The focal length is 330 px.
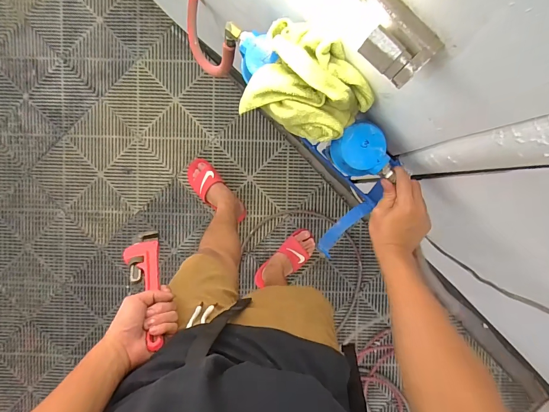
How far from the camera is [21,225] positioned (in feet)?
4.08

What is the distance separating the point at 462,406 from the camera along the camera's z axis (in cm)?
30.1

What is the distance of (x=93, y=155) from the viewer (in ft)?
4.05

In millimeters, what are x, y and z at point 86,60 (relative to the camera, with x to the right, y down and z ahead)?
(-694, -536, 1216)

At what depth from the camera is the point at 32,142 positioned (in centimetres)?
122.8

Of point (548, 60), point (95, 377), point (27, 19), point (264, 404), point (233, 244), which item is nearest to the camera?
point (548, 60)

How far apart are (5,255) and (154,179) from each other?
0.64m

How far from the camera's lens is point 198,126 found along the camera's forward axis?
1.22 meters

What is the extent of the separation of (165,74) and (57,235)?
726 mm

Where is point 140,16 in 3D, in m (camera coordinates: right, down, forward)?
(-0.491, -0.694, 1.206)

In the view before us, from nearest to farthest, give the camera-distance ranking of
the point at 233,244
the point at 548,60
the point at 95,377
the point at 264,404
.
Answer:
the point at 548,60 → the point at 264,404 → the point at 95,377 → the point at 233,244

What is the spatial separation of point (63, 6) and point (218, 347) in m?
1.41

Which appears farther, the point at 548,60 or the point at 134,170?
the point at 134,170

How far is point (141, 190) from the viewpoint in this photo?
4.033 feet

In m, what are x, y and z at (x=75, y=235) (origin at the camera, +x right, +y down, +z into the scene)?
(-0.753, 0.111, 1.245)

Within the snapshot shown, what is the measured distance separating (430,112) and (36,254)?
4.618 feet

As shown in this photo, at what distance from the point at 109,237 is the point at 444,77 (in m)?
1.24

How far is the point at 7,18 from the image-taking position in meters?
1.21

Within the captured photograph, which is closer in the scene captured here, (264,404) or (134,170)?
(264,404)

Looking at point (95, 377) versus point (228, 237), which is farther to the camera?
point (228, 237)

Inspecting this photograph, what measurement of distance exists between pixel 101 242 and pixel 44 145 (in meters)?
0.42

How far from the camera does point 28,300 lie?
49.63 inches

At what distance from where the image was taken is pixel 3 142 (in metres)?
1.24
